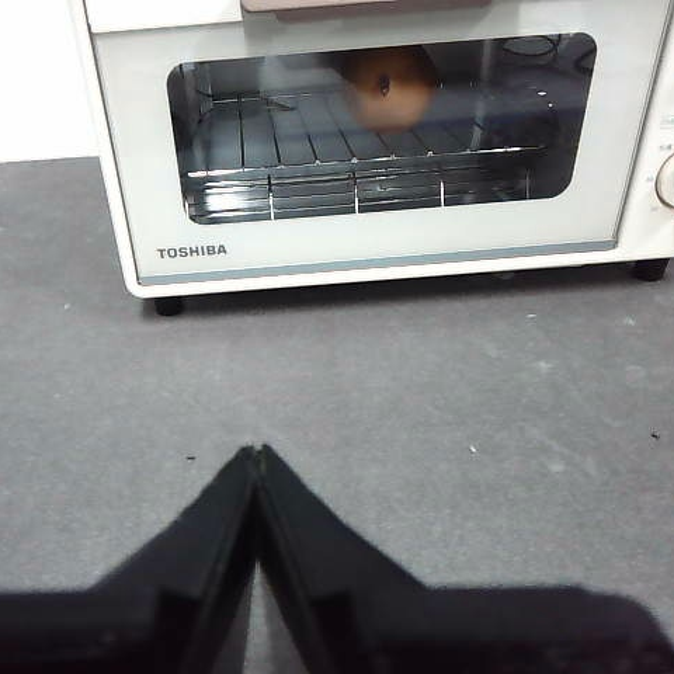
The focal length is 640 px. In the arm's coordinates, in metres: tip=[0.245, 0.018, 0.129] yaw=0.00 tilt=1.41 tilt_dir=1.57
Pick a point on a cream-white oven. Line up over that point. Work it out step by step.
Cream-white oven: at (573, 167)
Going straight down, the gripper lands: below the picture
Offset right in the picture ~ 0.181 m
Offset up in the picture ~ 0.271 m
Picture right, in the arm's axes = (cos(yaw), sin(yaw)) = (cos(0.00), sin(0.00)) = (1.000, 0.000)
Picture up, in the arm's axes = (-sin(yaw), cos(yaw)) = (0.000, 1.000)
Move = offset right * picture right + offset up * picture up = 0.181 * (1.000, 0.000) + 0.271 * (0.000, 1.000) = (0.181, 0.271) m
Target = tip + move = (0.245, 0.018) + (0.181, 0.271) = (0.426, 0.289) m
Distance to move = sqrt(0.181**2 + 0.271**2) = 0.326 m
Lined up already (within 0.02 m)? 0.326 >= 0.02, so no
